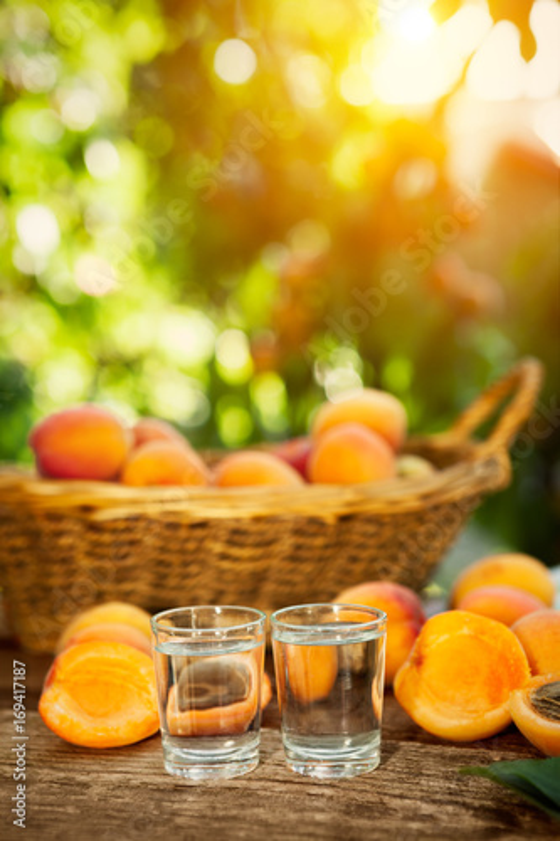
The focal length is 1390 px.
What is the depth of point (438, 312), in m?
1.178
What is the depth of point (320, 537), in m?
0.719
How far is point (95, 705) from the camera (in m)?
0.548
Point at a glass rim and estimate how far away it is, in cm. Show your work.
Position in the image: (207, 629)
Edge pixels: (150, 621), (264, 618)
Size in pixels = √((264 − 150)² + (621 − 618)²) = 114 px
True size ≈ 4.4 cm
Depth = focal length × true size ÷ size in pixels = 1390 × 4.4 ÷ 114 = 53.6 cm
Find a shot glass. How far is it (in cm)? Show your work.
Position in the image: (209, 688)
Edge pixels: (209, 608), (211, 777)
Size in pixels = √((211 − 209)² + (777 − 608)²) = 169 px
True size ≈ 6.3 cm
Depth = focal length × true size ÷ size in pixels = 1390 × 6.3 ÷ 169 = 51.8 cm
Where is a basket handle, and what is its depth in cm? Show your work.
Position in the image: (510, 412)
Edge pixels: (463, 439), (542, 365)
Size in pixels = √((542 − 463)² + (439 − 365)²) = 108 px
True size ≈ 6.7 cm
Depth = focal length × true size ÷ size in pixels = 1390 × 6.7 ÷ 108 = 86.2 cm
